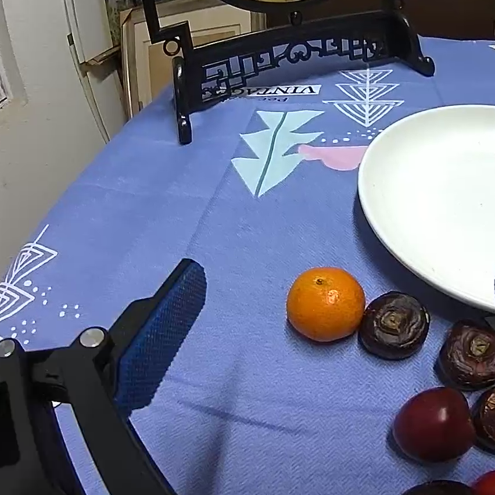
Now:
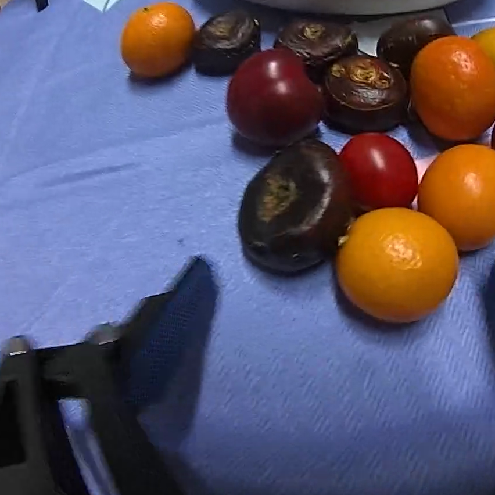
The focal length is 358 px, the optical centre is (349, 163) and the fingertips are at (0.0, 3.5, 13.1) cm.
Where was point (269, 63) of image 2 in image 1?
[444, 411]
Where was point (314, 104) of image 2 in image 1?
[467, 441]
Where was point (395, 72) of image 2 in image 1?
out of view
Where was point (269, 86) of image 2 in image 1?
[437, 429]
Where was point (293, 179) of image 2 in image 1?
out of view
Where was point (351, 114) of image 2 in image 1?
[492, 442]
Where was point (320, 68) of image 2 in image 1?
[477, 389]
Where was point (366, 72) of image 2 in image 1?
out of view
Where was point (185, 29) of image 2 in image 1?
[361, 313]
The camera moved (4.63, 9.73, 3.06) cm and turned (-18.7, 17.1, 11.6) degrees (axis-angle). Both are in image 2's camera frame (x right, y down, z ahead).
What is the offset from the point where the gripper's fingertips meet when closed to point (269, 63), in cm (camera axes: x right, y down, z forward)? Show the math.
In image 1: (444, 411)
Lens distortion: too large to triangulate
Depth ≈ 13.6 cm
Right of the camera ≈ -3.2 cm
Down from the camera ≈ -4.0 cm
Offset = (right, down, depth) - fingertips = (-3.2, -4.0, 13.6) - (0.0, 3.5, 13.1) = (-3.2, -7.5, 0.5) cm
Between the fingers? no
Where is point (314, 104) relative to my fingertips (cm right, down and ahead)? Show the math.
In image 1: (467, 441)
Lens distortion: too large to triangulate
Depth ≈ 13.7 cm
Right of the camera = (x - centre x) × depth / focal length = (314 - 349) × 13.7 / 358 = -1.3 cm
Down from the camera = (y - centre y) × depth / focal length = (104 - 163) × 13.7 / 358 = -2.3 cm
Offset = (right, down, depth) - fingertips = (-1.3, -2.3, 13.7) - (0.0, 3.5, 13.1) = (-1.3, -5.8, 0.6) cm
Between the fingers? no
